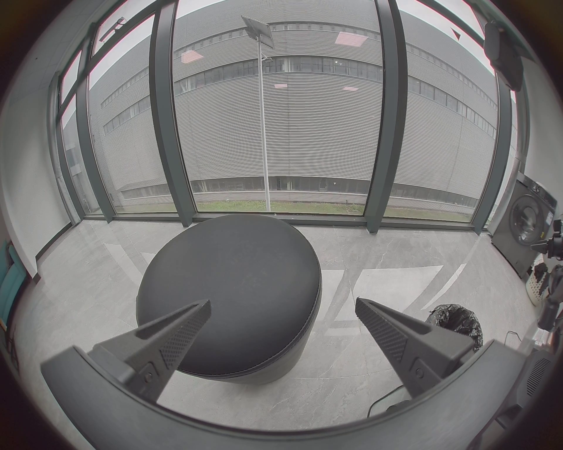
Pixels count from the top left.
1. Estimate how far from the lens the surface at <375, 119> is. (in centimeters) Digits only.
72.7
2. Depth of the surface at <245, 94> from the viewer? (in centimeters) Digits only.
71.8
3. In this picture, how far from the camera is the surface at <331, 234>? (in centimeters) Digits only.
102.2
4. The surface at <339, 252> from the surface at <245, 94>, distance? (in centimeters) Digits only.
112.0
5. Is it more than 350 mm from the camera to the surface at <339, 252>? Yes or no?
Yes
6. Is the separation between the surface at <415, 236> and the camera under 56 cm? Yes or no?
No
